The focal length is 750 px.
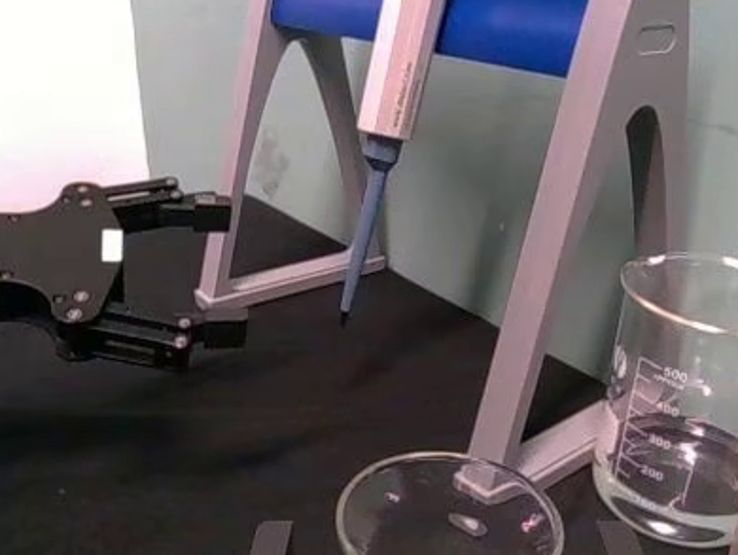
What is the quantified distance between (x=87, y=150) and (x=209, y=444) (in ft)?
2.434

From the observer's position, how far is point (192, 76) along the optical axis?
2.942 feet

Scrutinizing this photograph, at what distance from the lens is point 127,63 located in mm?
1025

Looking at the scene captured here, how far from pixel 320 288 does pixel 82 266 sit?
0.984 ft

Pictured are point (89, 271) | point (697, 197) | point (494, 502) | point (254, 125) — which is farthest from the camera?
point (254, 125)

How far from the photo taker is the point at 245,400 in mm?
451

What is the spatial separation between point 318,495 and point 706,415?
0.188 m

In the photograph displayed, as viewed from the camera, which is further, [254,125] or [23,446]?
[254,125]

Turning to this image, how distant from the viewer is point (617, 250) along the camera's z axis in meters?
0.451

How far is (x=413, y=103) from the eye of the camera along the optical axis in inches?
15.05

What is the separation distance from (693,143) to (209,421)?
311 millimetres

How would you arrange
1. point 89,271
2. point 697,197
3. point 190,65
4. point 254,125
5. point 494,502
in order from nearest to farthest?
point 494,502 < point 89,271 < point 697,197 < point 254,125 < point 190,65

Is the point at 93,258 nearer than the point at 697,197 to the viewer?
Yes

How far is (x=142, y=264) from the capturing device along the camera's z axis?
0.646 m

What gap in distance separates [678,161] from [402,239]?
296 millimetres

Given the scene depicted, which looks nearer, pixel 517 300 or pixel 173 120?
pixel 517 300

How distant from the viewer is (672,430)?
323mm

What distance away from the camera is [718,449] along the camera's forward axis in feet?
1.052

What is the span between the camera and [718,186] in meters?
0.389

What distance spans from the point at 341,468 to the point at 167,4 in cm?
70.4

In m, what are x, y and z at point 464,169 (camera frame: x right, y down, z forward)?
(0.071, -0.079, 0.550)

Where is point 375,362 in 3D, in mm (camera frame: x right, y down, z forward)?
(5, 57, 496)

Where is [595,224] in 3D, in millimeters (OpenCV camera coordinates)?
(141, -33, 460)
